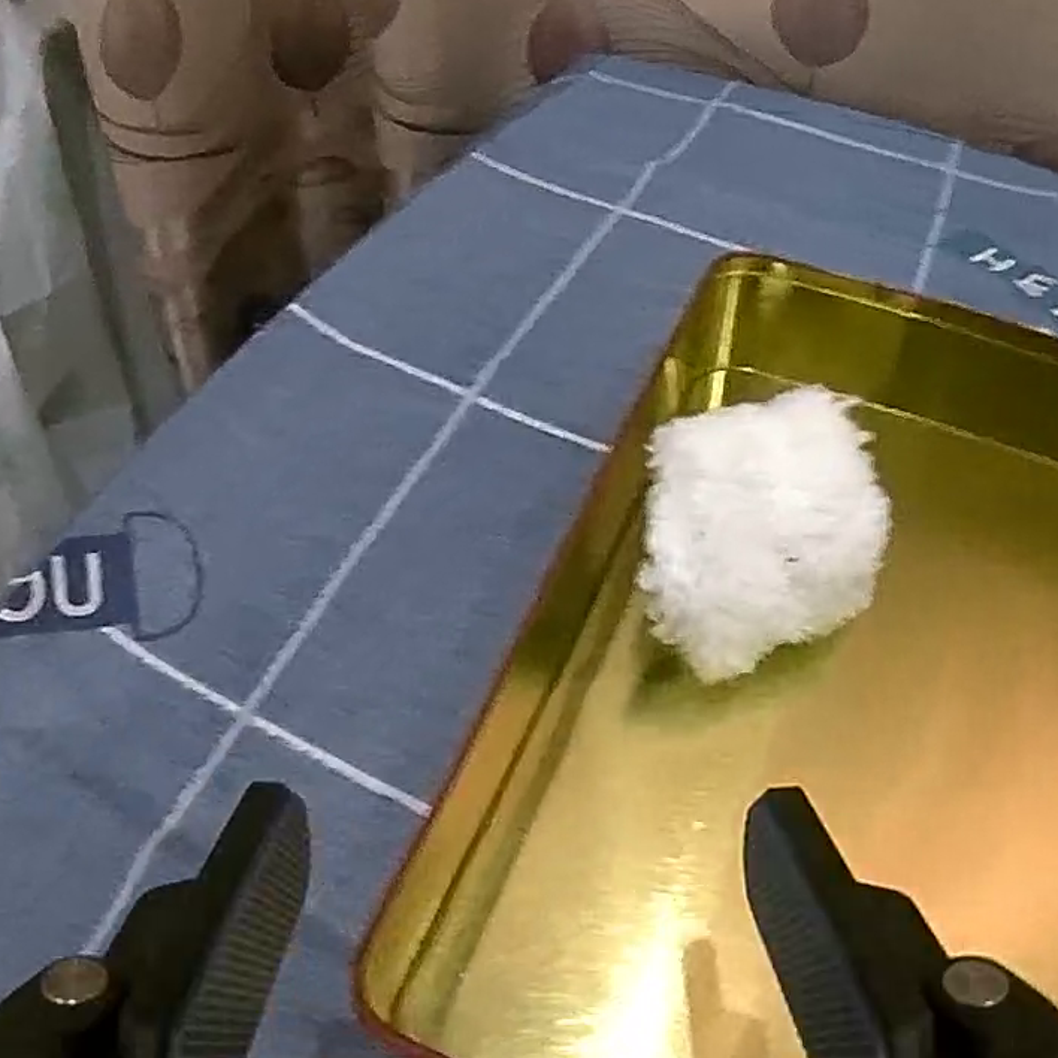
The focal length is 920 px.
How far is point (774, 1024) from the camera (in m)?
0.174
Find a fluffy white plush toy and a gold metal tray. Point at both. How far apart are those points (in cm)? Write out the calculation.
Fluffy white plush toy: at (767, 510), depth: about 20.5 cm
Gold metal tray: at (1042, 738), depth: about 21.1 cm
Offset across the image: about 10.1 cm
Depth offset = 21.1 - 20.5 = 0.6 cm
Straight-line distance = sqrt(offset across the image^2 + depth offset^2) = sqrt(10.1^2 + 0.6^2) = 10.1 cm
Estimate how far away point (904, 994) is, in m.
0.072
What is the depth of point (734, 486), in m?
0.207
